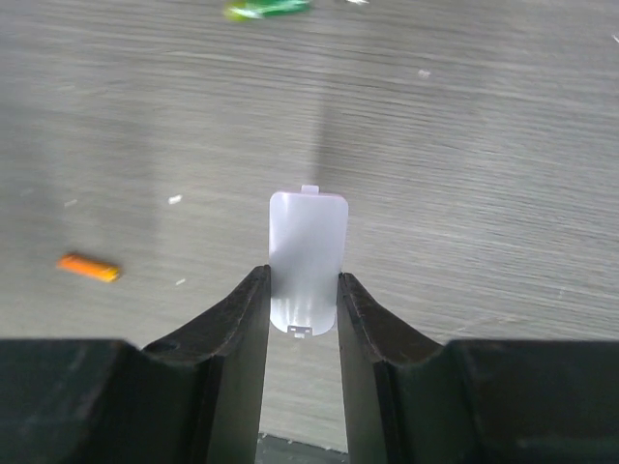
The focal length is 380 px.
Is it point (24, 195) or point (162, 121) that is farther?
point (24, 195)

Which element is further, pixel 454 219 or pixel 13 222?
pixel 13 222

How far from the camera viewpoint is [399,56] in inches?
8.07

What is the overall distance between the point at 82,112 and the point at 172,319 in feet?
0.516

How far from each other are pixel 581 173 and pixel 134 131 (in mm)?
270

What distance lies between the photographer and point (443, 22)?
196mm

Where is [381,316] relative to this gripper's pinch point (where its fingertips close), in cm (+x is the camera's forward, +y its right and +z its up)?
(-5.4, 2.1, -0.3)

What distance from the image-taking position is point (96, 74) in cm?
23.3

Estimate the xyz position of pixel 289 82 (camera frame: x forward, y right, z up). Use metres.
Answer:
(0.218, -0.012, 0.086)

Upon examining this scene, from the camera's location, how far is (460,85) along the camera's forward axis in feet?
0.674

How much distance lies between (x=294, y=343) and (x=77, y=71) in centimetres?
23.1

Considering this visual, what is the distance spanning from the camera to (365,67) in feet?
0.687

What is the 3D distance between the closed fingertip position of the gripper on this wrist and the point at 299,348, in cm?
14.8

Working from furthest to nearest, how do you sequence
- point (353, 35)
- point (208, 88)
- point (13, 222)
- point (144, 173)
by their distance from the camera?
point (13, 222) > point (144, 173) > point (208, 88) > point (353, 35)

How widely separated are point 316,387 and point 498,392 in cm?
28.0

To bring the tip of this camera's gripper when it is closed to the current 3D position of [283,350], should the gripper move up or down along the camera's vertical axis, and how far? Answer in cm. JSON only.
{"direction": "down", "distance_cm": 7.1}

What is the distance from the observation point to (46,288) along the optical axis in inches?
11.71

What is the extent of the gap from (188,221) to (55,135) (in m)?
0.105

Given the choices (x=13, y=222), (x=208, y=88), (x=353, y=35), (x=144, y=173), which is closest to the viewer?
(x=353, y=35)

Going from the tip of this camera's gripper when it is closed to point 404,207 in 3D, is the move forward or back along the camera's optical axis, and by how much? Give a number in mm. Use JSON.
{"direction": "forward", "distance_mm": 84}

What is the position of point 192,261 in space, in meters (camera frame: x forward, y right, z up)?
(0.269, -0.084, -0.021)

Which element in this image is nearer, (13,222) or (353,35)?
(353,35)

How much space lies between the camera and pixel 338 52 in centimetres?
20.9

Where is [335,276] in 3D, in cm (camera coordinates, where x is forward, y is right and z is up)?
(14.2, 0.9, -1.7)

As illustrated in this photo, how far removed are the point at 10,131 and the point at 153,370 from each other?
29.6 centimetres

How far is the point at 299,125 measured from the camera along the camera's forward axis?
225 mm

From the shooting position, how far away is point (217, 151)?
0.782ft
